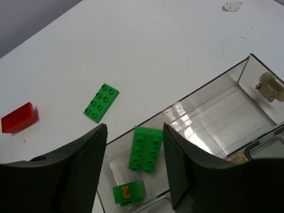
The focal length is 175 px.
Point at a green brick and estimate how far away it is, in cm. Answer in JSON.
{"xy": [146, 148], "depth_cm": 20.7}
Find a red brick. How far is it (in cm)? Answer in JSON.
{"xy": [18, 117], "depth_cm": 31.0}
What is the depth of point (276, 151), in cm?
20.7
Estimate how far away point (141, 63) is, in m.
0.307
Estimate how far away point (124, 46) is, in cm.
33.1
